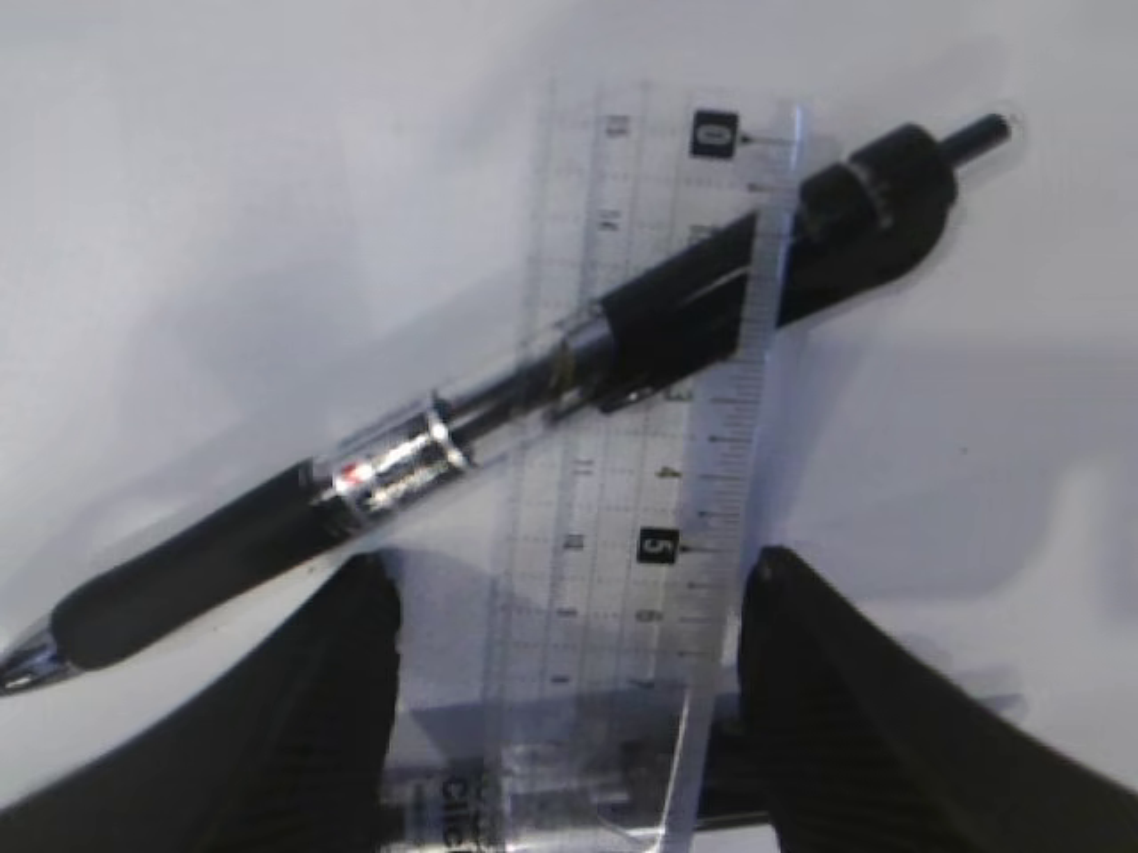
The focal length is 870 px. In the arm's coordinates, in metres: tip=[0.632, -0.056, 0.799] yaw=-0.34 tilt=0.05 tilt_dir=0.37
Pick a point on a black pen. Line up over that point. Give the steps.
Black pen: at (875, 208)
Going straight down, the gripper lands at: (563, 575)
Error right in the image ~ 0.036 m
Error up in the image ~ 0.051 m
Image right, in the arm's axes = (cos(yaw), sin(yaw)) = (cos(-0.34), sin(-0.34)) = (0.943, -0.333)
Image up, in the arm's axes = (-sin(yaw), cos(yaw)) = (0.333, 0.943)
Move = error right * image right + error up * image up = 0.036 * (0.943, -0.333) + 0.051 * (0.333, 0.943) = (0.051, 0.036) m
New position = tip + move = (0.632, -0.056) + (0.051, 0.036) = (0.683, -0.020) m
Length of the move = sqrt(0.051**2 + 0.036**2) = 0.062 m
Already lined up (within 0.02 m)? 0.062 >= 0.02, so no
